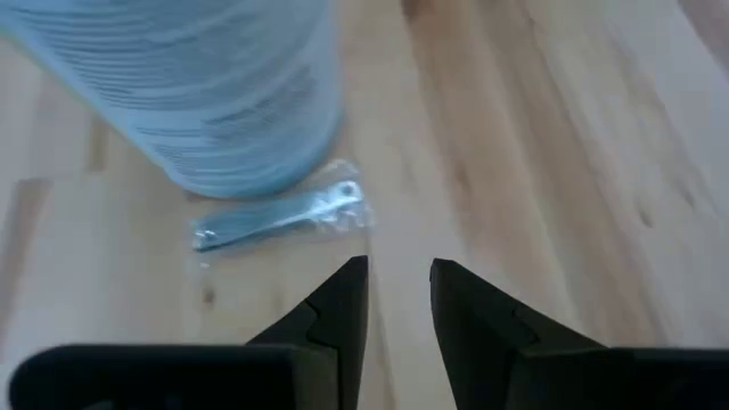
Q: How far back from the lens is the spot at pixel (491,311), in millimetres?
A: 70
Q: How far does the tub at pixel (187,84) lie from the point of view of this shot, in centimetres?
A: 10.9
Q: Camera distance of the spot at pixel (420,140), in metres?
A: 0.199
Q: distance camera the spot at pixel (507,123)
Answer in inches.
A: 7.9
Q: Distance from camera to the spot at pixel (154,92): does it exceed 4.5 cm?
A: yes
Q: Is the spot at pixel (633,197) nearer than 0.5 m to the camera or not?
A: yes
